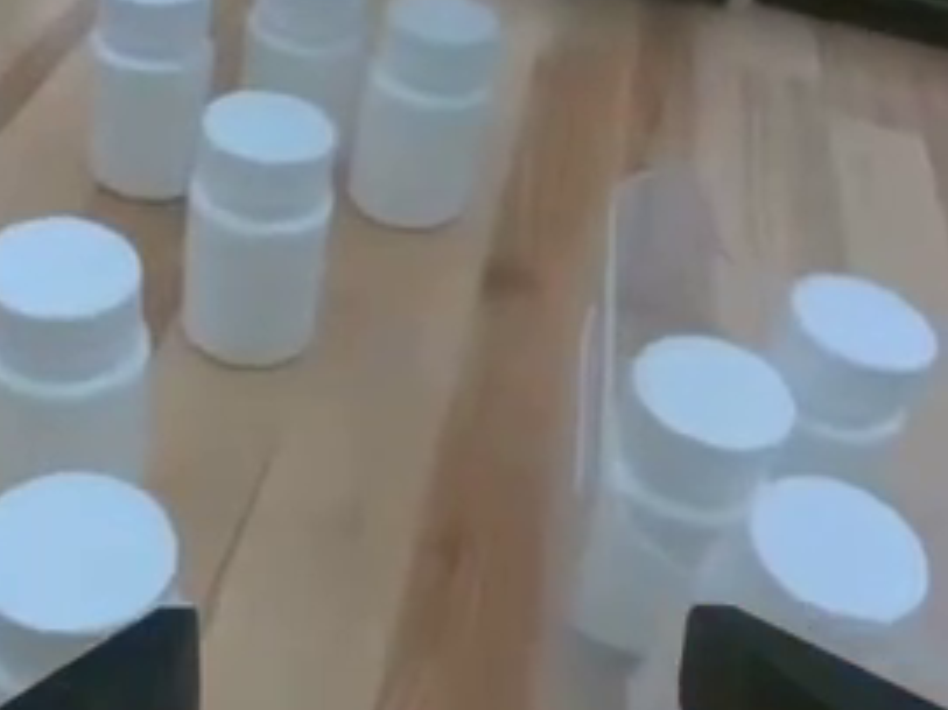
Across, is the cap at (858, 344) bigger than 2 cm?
Yes.
